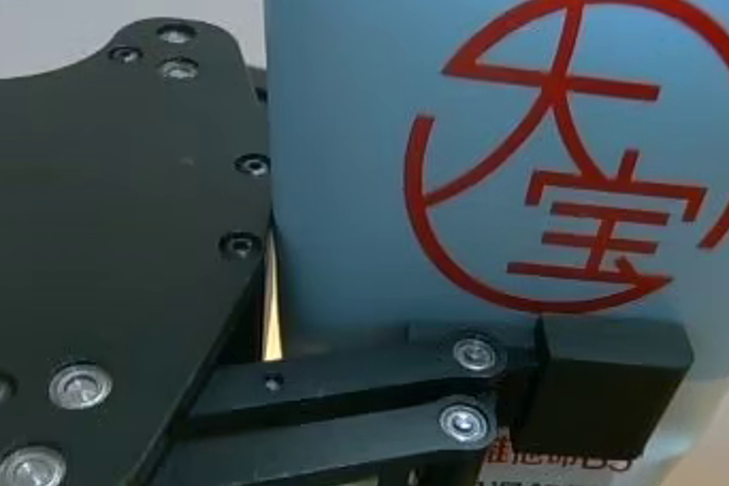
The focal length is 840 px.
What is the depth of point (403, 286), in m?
0.10
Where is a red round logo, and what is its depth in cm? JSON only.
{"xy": [608, 214], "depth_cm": 9.6}
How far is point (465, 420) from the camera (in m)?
0.10
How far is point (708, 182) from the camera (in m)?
0.09
